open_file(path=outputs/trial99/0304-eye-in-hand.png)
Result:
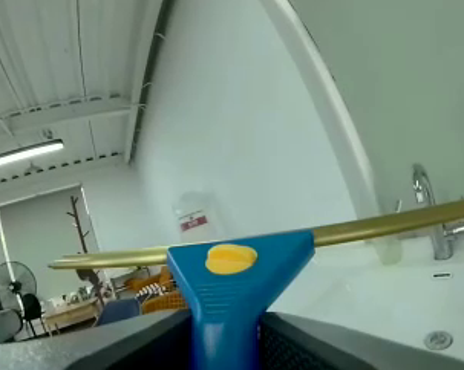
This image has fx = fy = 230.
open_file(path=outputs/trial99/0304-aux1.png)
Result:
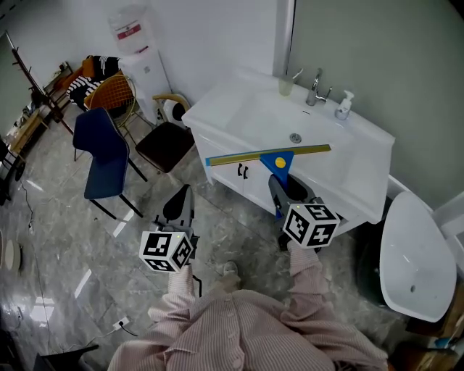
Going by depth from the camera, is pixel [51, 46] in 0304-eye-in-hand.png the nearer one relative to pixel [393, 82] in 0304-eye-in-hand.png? No
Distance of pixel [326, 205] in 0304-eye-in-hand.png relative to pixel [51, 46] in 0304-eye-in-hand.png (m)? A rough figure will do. 2.3
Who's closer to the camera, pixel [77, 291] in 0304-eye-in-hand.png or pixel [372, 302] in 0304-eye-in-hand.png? pixel [372, 302] in 0304-eye-in-hand.png
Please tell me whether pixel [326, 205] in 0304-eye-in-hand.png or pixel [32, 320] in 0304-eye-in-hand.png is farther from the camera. pixel [32, 320] in 0304-eye-in-hand.png
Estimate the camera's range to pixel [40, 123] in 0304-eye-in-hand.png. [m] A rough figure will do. 2.1
